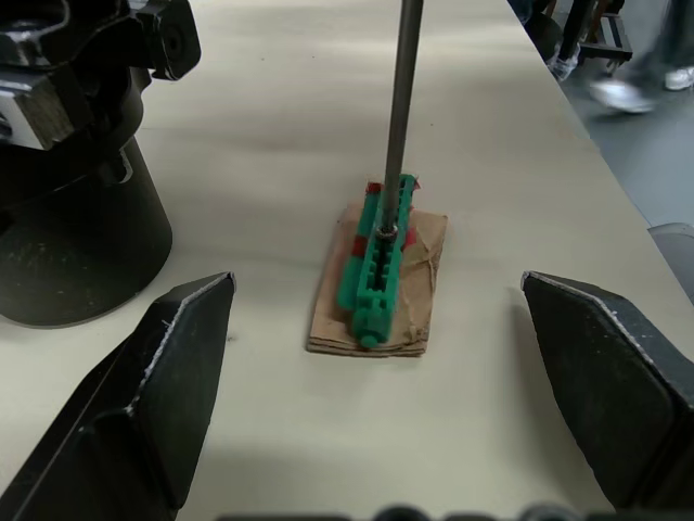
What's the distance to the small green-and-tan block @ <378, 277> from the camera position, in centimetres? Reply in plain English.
The small green-and-tan block @ <378, 277> is at a depth of 9.8 cm.
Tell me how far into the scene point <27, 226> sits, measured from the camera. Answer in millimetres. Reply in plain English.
Relative to the camera, point <27, 226> sits at a depth of 81 mm.
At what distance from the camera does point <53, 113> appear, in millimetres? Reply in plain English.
Relative to the camera, point <53, 113> sits at a depth of 61 mm.
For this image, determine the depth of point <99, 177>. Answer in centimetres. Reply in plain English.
From the viewpoint of this photo, point <99, 177> is 8.5 cm away.
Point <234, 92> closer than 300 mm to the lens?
yes
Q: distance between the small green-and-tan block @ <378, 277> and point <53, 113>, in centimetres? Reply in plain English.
Point <53, 113> lies at a distance from the small green-and-tan block @ <378, 277> of about 6.7 cm.
